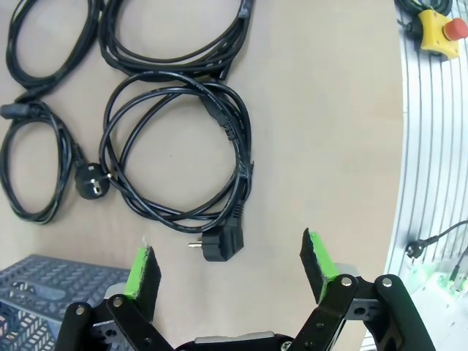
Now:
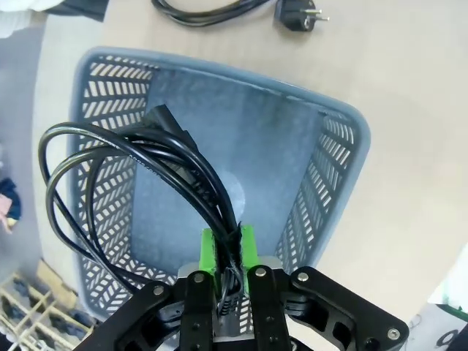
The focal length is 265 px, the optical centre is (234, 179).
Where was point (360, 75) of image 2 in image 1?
[155, 233]
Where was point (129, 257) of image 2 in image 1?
out of view
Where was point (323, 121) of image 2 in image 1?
hidden
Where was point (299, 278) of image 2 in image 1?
on the gripper
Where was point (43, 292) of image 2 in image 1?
out of view
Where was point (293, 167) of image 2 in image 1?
hidden
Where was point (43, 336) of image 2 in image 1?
out of view
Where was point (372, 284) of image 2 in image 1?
out of view
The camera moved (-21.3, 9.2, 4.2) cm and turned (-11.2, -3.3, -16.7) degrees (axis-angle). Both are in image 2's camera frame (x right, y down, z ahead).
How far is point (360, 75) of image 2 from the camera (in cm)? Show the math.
Match in image 1: (155, 233)
Lens distortion: too large to triangulate
Depth ≈ 25.1 cm
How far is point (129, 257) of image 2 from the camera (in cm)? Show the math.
Match in image 1: out of view, so can't triangulate
Depth ≈ 37.0 cm
